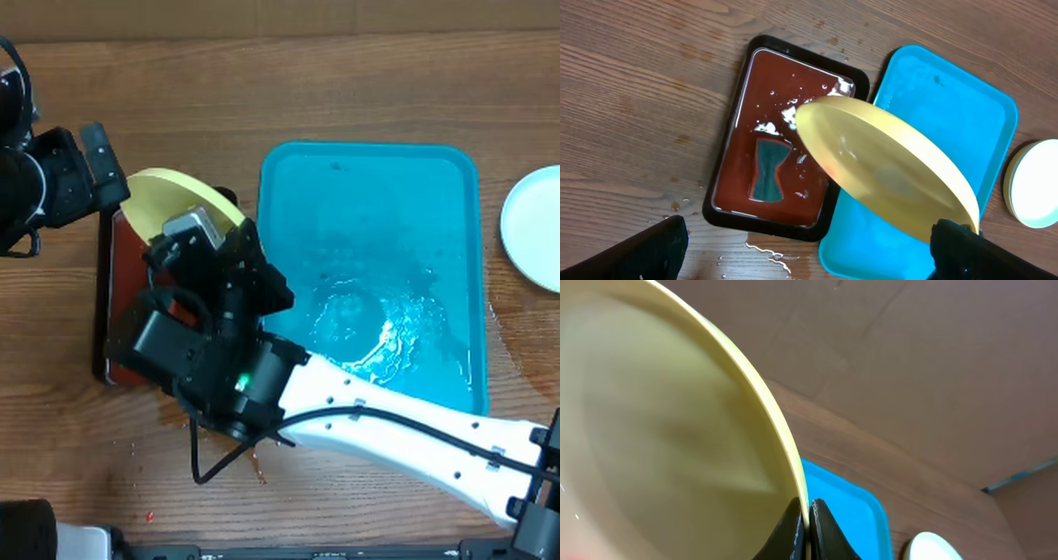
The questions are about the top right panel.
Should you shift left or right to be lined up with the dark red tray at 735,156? left
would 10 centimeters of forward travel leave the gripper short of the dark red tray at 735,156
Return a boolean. True
